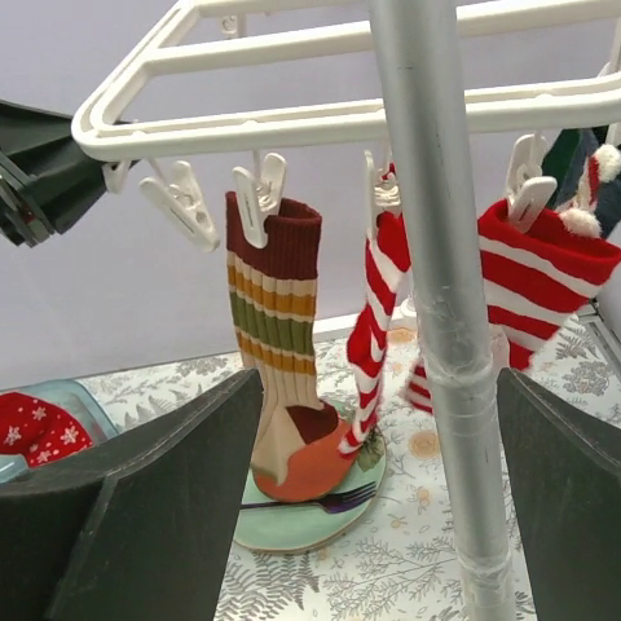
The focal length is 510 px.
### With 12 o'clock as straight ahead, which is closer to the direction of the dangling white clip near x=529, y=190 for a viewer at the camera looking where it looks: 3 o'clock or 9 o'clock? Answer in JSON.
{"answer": "3 o'clock"}

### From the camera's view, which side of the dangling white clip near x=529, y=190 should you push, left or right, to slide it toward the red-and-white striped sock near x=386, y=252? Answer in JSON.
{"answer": "right"}

